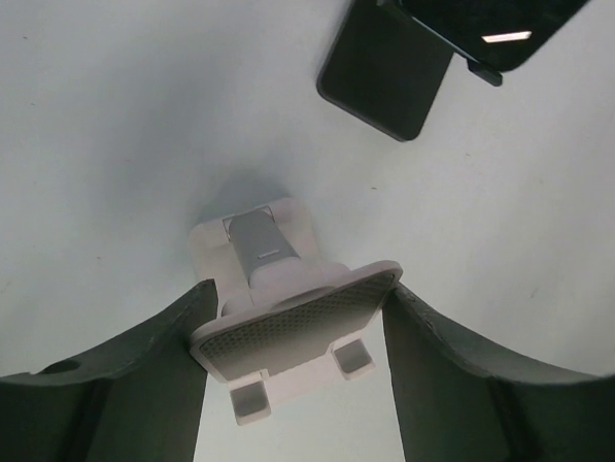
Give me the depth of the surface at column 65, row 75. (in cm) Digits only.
19.4
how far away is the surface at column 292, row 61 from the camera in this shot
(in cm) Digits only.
22.6
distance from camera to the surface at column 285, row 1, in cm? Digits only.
22.2
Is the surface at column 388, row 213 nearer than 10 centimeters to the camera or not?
no
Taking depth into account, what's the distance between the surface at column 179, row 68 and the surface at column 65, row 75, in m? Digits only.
0.054
